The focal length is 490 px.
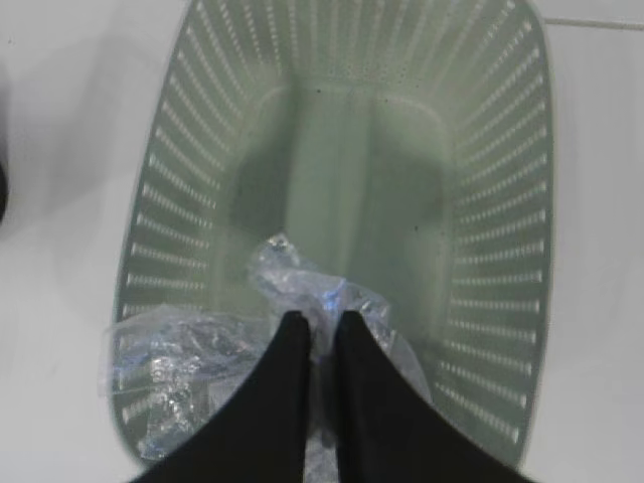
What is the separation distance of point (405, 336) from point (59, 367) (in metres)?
0.182

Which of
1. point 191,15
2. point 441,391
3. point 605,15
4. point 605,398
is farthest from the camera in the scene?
point 605,15

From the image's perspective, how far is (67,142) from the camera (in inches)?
11.22

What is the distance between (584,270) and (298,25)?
0.201 metres

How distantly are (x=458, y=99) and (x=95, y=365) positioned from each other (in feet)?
0.779

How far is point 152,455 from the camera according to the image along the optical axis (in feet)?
0.567

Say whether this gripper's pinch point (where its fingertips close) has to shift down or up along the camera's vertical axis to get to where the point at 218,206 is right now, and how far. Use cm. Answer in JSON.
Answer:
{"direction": "up", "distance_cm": 3.4}

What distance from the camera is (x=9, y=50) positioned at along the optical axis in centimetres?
29.6

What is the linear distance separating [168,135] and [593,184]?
0.230 metres

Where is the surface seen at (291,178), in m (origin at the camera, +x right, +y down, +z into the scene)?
(-0.018, -0.025, 0.278)

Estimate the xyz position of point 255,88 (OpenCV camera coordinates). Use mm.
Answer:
(-39, -76, 280)

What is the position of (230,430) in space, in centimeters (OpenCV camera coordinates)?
(-1.3, 3.0, 7.1)

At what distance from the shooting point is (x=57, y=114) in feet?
0.946

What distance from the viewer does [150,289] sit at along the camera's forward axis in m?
0.209

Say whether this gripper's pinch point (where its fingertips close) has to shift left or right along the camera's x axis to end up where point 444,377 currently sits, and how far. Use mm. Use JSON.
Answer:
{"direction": "right", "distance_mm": 60}

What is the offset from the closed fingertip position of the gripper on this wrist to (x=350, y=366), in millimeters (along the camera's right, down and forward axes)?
(6, 1, -31)

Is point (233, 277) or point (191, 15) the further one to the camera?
point (233, 277)

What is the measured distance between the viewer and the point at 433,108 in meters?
0.279

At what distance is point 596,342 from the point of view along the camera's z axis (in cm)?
26.5

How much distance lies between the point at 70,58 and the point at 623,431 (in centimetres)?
36.9

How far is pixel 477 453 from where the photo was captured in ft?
0.215

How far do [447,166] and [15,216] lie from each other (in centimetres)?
24.1

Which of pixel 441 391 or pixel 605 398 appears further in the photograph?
pixel 605 398

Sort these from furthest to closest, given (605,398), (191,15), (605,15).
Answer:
(605,15), (605,398), (191,15)

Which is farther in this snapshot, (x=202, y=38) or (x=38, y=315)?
(x=38, y=315)

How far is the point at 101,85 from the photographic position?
29.1 centimetres

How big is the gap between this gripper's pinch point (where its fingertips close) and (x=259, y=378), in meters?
0.036
